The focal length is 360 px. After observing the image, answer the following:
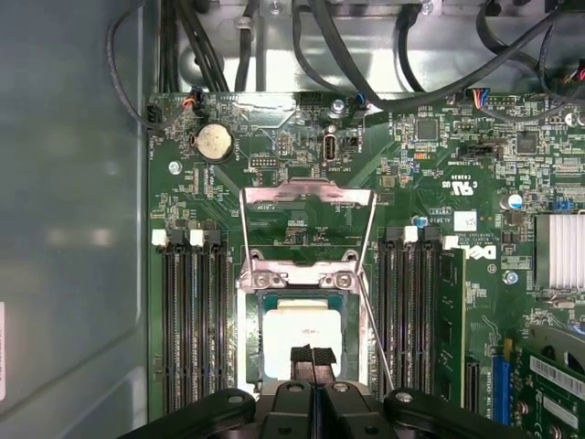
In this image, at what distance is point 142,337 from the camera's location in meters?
0.210

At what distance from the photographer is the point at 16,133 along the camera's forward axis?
11.8 centimetres

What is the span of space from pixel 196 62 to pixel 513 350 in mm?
253

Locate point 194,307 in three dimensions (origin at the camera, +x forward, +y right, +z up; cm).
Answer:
(21.3, -5.8, -4.9)

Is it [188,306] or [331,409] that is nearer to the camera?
[331,409]

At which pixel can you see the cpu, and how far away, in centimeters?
(297, 334), 20.6 centimeters

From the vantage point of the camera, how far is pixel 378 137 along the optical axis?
0.213 metres

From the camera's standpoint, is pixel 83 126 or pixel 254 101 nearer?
pixel 83 126

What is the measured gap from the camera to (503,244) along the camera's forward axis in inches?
8.36

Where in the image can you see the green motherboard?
(274,146)

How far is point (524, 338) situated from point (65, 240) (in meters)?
0.245

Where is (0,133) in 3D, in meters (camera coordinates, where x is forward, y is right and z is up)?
(0.111, -0.091, 0.028)

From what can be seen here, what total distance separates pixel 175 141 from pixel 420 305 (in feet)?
0.570

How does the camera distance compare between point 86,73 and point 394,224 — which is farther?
point 394,224

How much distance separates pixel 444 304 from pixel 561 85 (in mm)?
143

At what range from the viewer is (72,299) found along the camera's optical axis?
14.7 cm

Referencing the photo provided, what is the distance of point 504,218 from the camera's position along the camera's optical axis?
0.697 ft

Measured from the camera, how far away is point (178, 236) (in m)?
0.196

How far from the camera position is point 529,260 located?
21.2 centimetres
